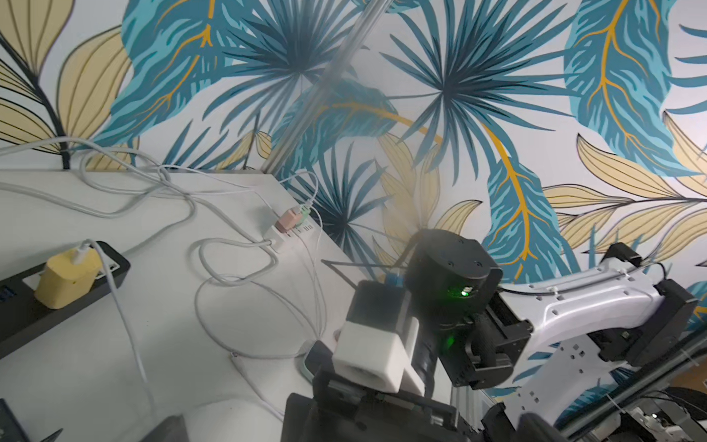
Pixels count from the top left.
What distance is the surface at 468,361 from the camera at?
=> Approximately 29.6 cm
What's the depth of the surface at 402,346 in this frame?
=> Approximately 17.2 cm
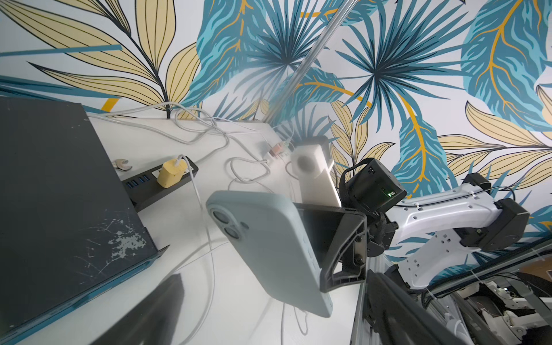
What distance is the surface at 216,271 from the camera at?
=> Approximately 36.5 cm
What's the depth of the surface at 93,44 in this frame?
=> Approximately 34.1 cm
